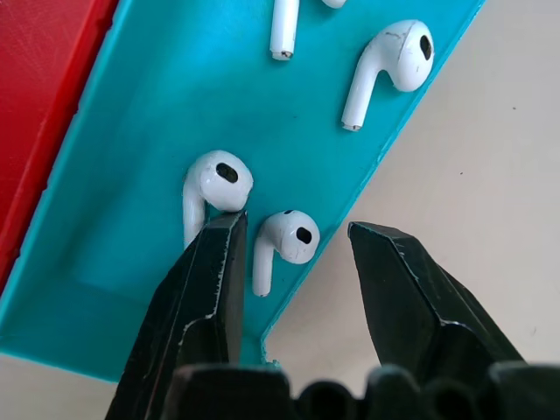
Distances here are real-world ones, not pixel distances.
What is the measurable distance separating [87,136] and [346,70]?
0.068 metres

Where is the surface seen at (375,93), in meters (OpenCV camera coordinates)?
(0.029, -0.033, 0.099)

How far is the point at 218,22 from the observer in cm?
8.7

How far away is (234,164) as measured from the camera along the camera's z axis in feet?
0.297

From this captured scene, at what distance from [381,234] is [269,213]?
0.108ft

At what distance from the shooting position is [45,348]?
7.8cm

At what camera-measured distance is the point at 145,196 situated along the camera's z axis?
97 millimetres

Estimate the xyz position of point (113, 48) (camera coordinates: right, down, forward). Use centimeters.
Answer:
(-2.9, -2.9, 6.2)

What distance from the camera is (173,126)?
9.3 cm

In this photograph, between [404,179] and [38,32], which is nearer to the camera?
[38,32]

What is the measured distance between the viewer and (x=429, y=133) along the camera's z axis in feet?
0.347

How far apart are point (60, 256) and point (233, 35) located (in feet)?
0.240

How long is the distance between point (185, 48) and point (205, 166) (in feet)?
0.100

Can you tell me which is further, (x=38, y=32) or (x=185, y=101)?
(x=185, y=101)

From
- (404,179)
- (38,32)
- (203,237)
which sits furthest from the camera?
(404,179)

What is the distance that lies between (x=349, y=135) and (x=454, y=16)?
0.042m

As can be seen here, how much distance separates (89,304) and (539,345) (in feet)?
0.565

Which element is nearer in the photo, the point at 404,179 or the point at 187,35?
the point at 187,35

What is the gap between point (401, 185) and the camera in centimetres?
11.0

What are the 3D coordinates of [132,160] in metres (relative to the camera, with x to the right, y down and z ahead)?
(-0.038, -0.013, 0.092)

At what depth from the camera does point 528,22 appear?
0.099 m

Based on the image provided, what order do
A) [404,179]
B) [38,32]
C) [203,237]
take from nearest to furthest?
[38,32]
[203,237]
[404,179]

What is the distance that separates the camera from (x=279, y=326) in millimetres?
117
